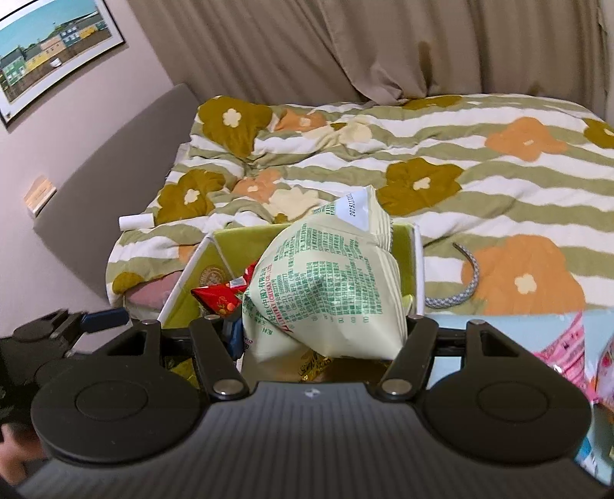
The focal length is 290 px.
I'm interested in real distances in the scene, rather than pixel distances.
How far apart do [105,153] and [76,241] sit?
381mm

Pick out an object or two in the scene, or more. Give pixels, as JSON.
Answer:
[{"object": "grey braided band", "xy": [458, 299]}, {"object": "pale green snack bag", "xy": [326, 284]}]

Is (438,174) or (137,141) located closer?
(438,174)

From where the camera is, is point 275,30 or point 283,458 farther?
point 275,30

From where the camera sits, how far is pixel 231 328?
104mm

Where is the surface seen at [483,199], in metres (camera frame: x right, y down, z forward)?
(0.402, -0.091, 0.579)

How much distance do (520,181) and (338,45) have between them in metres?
0.813

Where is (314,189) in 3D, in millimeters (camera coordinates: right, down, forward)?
(8, -136, 793)

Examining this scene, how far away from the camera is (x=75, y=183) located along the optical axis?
2.674 ft

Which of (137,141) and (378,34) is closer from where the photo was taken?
(378,34)

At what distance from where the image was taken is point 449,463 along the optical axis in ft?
0.109

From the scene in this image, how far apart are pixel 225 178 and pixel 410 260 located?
2.907 ft

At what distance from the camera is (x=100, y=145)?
3.175ft

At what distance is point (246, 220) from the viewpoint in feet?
2.487

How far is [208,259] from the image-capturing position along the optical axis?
33.1 cm

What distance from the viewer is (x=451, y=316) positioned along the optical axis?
0.973 ft

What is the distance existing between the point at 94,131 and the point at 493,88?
1.777 meters

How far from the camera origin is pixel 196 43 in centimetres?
112.1
